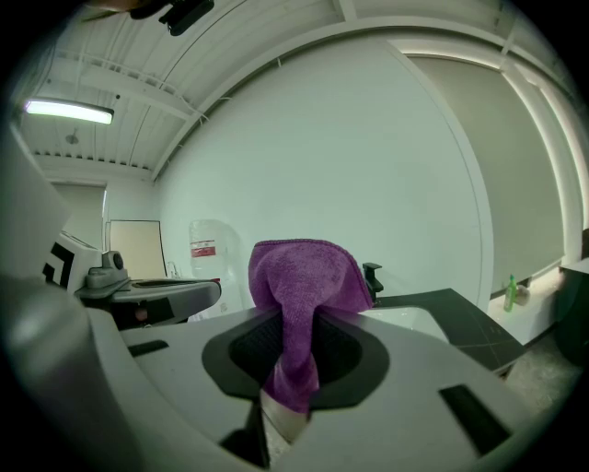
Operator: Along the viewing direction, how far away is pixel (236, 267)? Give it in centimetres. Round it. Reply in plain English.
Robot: The z-distance from the camera to pixel (236, 267) is 100 centimetres.
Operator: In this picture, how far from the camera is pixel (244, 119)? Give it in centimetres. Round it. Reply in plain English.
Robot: Pixel (244, 119) has a depth from the camera of 94 centimetres.
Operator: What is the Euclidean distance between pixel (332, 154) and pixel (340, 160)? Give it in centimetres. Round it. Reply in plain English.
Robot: distance from pixel (332, 154) to pixel (340, 160) is roughly 6 centimetres
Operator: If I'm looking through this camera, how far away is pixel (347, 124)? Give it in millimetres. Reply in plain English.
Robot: In this image, the depth of pixel (347, 124) is roughly 606 millimetres.
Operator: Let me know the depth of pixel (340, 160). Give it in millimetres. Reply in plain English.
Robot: From where the picture was taken, pixel (340, 160) is about 642 millimetres away.
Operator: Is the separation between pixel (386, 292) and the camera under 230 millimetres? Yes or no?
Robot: no
